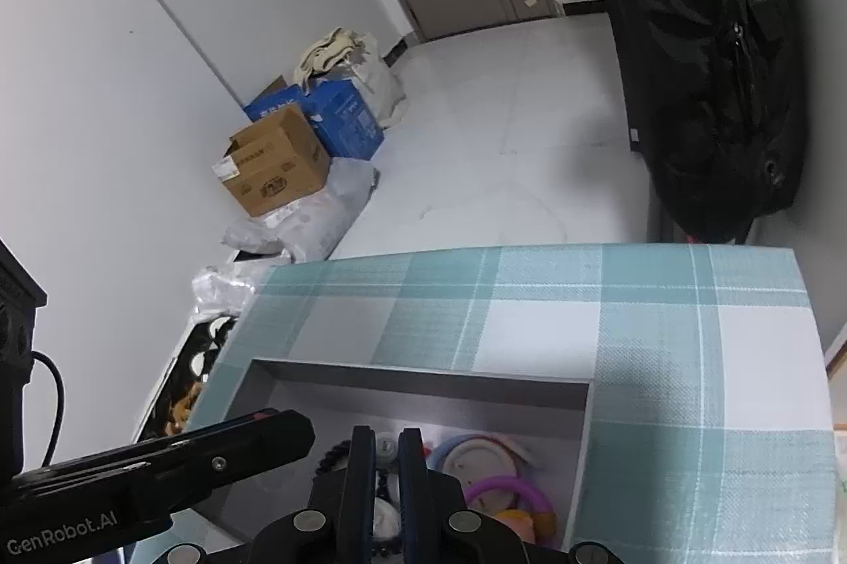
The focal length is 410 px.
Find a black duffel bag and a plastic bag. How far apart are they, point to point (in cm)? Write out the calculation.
Black duffel bag: pixel (694, 127), depth ≈ 24.9 cm
Plastic bag: pixel (305, 229), depth ≈ 102.6 cm
Offset in the image plane ≈ 48.6 cm
Depth offset = 102.6 - 24.9 = 77.7 cm
Distance = sqrt(offset in the image plane^2 + depth offset^2) = sqrt(48.6^2 + 77.7^2) = 91.6 cm
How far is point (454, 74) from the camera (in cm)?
150.4
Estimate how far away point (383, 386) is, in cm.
19.8
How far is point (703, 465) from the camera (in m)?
0.141
